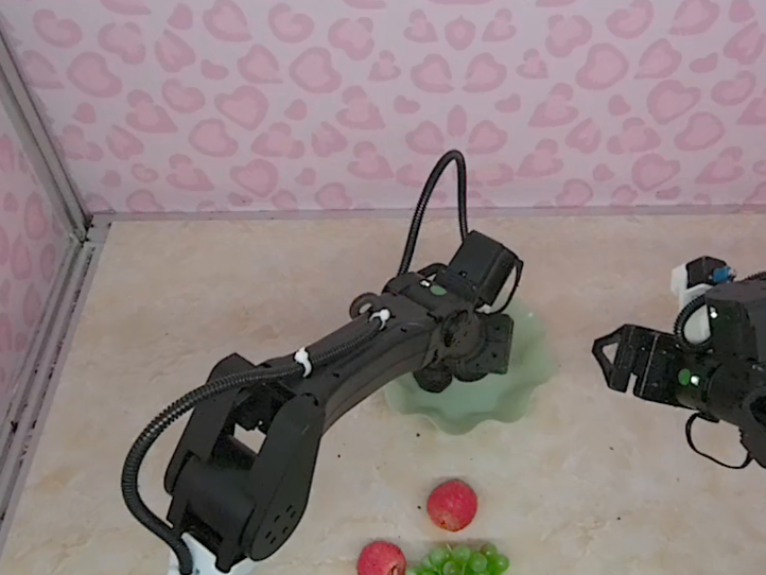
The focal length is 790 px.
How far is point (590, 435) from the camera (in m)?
0.991
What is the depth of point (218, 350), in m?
1.083
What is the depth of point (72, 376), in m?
1.066
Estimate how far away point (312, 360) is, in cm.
59.5
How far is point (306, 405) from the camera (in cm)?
56.4
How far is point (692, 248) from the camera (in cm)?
120.9
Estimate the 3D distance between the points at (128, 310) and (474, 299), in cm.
58.5
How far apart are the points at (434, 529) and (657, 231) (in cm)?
59.5
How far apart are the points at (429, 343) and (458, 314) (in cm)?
5.1
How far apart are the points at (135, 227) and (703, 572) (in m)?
0.928
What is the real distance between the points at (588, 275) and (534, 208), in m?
0.168
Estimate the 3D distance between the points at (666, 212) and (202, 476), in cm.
90.0
